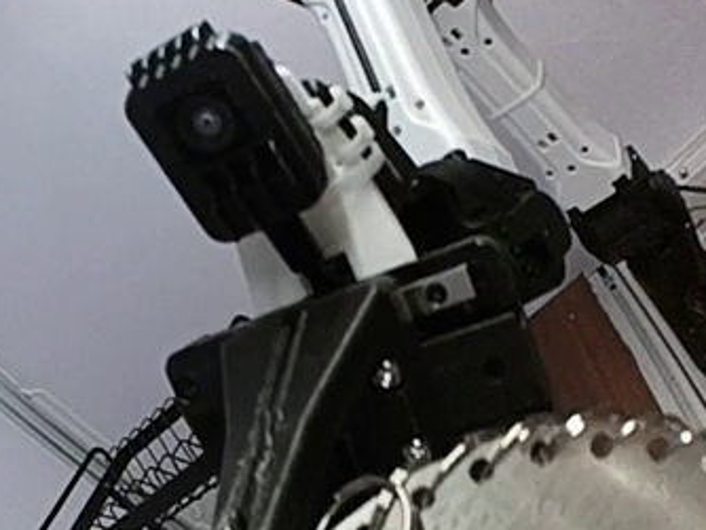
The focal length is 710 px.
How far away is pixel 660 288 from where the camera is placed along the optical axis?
1.914 ft

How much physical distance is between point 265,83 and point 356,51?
23.3 cm

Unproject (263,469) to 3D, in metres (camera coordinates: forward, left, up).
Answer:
(0.129, 0.016, -0.038)

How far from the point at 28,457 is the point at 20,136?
17.81 inches

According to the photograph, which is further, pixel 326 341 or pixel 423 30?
pixel 423 30

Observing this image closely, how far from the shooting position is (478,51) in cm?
47.9

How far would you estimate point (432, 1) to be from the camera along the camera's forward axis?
462 millimetres

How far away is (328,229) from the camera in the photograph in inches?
7.88

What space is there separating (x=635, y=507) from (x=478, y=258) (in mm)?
87

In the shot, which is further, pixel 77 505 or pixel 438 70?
pixel 77 505

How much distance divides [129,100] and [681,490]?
0.149 metres

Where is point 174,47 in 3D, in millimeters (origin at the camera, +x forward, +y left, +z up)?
(166, 43, 54)

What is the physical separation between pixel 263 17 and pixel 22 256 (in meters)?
0.444

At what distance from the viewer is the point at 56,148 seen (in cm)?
79.8

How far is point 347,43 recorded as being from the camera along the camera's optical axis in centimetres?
39.1

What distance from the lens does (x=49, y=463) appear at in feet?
3.051

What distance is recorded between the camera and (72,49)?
29.41 inches

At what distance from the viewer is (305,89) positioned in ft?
0.636

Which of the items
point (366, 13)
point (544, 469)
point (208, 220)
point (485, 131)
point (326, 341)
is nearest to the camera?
point (544, 469)

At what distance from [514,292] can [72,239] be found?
0.771m

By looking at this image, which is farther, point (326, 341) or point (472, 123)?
point (472, 123)

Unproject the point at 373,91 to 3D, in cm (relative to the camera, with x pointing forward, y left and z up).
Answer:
(37.5, -1.2, 9.3)

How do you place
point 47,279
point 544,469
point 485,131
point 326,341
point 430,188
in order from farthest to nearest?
point 47,279
point 485,131
point 430,188
point 326,341
point 544,469
